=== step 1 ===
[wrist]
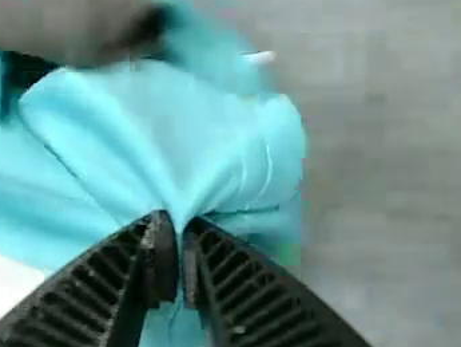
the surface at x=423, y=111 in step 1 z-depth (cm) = 25.0
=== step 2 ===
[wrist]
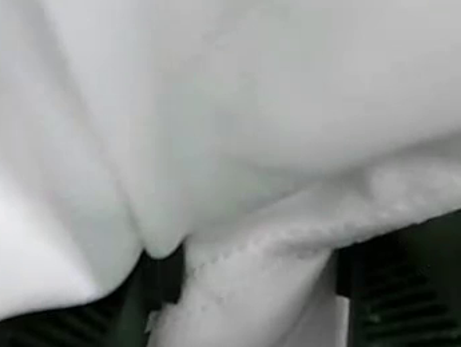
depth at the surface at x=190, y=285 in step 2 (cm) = 11.8
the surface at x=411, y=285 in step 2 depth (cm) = 10.4
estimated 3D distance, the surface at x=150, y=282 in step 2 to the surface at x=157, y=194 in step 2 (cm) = 1.6
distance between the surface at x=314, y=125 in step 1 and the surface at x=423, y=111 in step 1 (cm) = 4.4
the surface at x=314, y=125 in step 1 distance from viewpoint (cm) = 25.0
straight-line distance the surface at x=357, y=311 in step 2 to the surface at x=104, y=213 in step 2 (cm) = 4.6
